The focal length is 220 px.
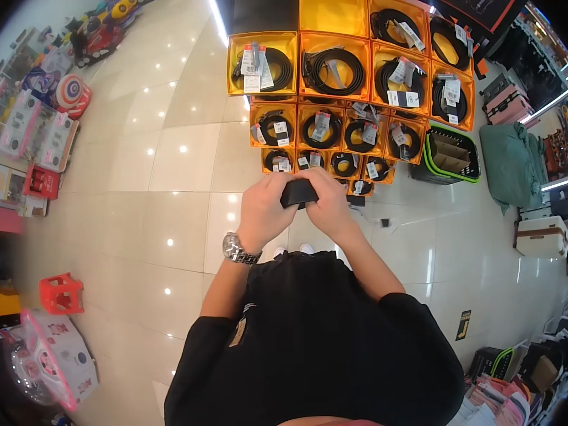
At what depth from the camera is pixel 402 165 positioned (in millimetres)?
1513

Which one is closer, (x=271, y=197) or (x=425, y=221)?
(x=271, y=197)

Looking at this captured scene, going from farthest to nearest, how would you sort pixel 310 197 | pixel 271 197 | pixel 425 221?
pixel 425 221
pixel 310 197
pixel 271 197

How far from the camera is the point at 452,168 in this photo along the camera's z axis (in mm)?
1217

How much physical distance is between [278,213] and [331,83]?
1.081ft

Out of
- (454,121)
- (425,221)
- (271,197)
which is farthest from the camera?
(425,221)

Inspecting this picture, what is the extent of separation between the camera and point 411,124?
2.033 feet

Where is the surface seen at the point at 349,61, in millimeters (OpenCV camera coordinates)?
(142, -326, 372)

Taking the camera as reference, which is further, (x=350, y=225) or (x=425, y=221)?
(x=425, y=221)

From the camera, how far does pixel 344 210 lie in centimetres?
34.3

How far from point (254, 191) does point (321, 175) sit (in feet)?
0.340

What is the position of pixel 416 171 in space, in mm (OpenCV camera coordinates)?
(1013, -324, 1435)

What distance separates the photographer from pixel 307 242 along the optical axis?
148.2 cm

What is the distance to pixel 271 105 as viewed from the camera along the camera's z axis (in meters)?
0.639

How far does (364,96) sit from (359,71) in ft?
0.198

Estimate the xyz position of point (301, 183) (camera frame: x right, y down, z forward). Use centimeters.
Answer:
(2.7, -4.6, 33.8)

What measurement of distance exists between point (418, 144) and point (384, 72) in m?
0.377

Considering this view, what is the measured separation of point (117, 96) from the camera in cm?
183.7

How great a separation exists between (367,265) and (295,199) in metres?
0.178

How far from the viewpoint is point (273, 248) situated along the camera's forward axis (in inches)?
60.73

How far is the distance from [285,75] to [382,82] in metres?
0.211

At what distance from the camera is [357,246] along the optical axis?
0.356m

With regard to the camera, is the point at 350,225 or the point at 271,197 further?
the point at 350,225
